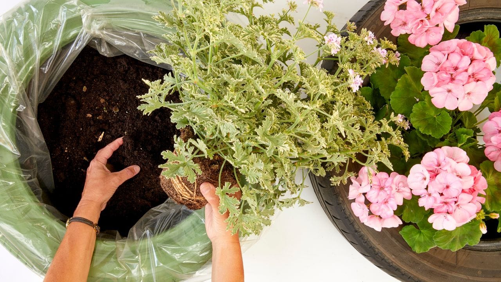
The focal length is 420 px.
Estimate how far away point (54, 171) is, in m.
0.894
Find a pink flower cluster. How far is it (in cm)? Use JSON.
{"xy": [448, 187], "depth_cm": 63.7}
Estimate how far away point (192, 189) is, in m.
0.768
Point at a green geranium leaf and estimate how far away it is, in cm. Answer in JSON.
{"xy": [459, 236], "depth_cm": 74.0}
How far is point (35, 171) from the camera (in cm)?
83.8
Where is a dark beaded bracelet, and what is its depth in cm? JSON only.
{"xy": [83, 221], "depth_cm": 81.7}
